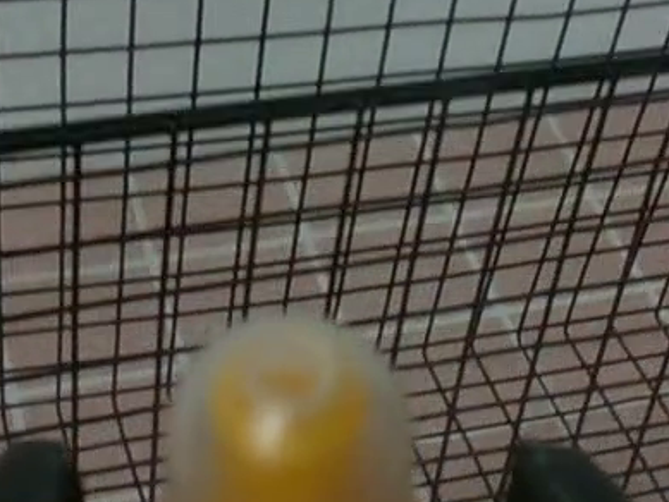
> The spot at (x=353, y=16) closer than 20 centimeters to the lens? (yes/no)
No.
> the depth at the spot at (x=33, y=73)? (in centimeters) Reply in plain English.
Close to 44.9 centimeters.
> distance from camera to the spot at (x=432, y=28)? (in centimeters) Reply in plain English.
48.9 centimeters or so.
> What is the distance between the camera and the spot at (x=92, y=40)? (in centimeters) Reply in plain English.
It's roughly 44.6 centimeters from the lens.
